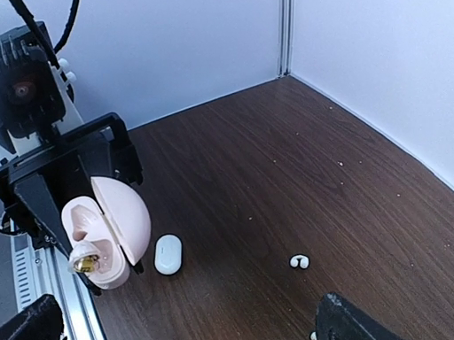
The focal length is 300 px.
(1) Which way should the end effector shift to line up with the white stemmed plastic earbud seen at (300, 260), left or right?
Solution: Right
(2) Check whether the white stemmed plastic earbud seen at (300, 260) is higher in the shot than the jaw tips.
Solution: Yes
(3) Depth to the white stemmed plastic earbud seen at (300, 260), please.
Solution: ~417 mm
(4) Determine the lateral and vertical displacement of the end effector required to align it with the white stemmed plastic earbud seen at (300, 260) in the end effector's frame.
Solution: Right: 172 mm and down: 225 mm
